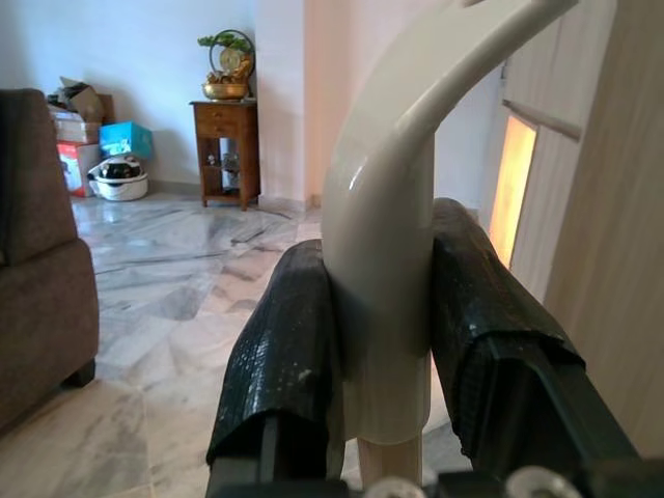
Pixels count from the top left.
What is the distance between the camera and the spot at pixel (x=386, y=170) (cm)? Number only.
6.4

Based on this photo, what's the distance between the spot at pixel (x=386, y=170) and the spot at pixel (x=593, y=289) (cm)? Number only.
84.8

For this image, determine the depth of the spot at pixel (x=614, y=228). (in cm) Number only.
72.2

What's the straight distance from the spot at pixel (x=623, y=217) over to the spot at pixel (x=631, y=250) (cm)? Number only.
6.4

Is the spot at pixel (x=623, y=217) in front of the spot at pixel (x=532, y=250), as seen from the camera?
Yes

